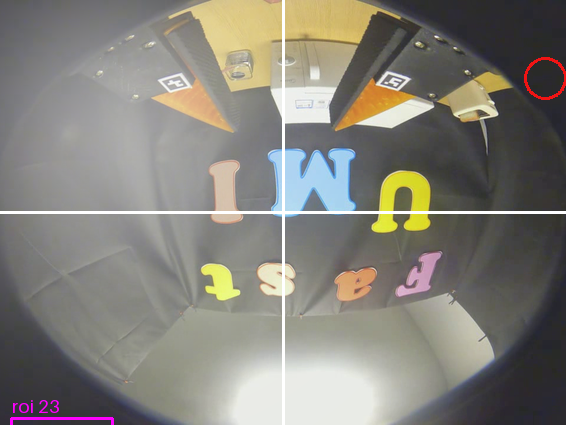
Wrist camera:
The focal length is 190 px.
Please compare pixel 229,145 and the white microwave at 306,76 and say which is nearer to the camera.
The white microwave at 306,76.
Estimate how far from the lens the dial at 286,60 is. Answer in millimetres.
Approximately 285 millimetres.
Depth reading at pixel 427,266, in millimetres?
Approximately 833 millimetres.
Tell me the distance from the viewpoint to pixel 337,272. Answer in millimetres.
Approximately 873 millimetres.
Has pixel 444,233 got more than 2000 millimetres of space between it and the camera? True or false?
False.
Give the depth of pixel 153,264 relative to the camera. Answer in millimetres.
Approximately 674 millimetres.
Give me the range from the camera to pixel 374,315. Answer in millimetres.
Approximately 2054 millimetres.
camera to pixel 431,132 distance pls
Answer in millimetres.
Approximately 599 millimetres.
